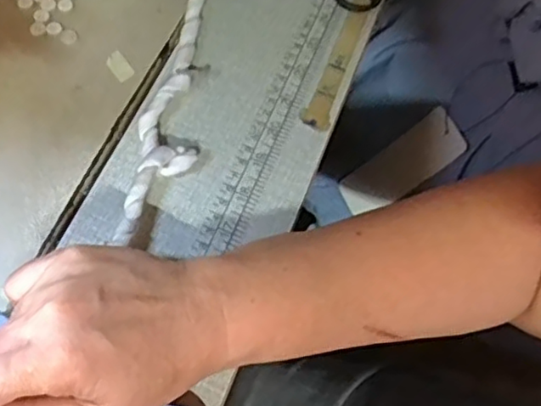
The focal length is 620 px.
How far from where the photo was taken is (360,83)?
607 millimetres

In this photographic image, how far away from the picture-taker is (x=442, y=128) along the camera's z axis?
56.1cm

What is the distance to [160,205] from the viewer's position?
1.138ft

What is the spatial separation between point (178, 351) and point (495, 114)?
0.378 m

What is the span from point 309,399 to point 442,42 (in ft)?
1.035

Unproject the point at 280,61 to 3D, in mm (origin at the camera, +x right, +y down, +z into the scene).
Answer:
(5, -92, 412)

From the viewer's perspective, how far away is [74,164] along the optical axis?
0.347 metres

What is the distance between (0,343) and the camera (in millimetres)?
240

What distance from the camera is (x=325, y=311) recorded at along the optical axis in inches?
11.86

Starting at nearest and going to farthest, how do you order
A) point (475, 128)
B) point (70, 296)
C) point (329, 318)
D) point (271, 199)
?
point (70, 296), point (329, 318), point (271, 199), point (475, 128)

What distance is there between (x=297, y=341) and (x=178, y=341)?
0.199ft

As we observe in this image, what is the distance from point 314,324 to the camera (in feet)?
0.984

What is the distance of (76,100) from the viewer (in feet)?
1.215

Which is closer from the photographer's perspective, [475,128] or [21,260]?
[21,260]

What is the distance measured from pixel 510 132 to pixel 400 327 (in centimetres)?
27.8

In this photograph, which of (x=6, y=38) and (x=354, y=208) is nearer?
(x=6, y=38)

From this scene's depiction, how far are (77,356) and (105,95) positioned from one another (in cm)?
19.2

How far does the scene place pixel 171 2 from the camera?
419 mm

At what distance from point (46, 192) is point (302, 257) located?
0.147 m

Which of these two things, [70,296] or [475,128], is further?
[475,128]

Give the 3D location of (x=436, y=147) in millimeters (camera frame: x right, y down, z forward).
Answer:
(140, -48, 571)

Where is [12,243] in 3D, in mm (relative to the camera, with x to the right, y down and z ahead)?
(-139, 22, 319)

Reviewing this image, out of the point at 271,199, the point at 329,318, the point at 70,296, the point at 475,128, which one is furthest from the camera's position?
the point at 475,128
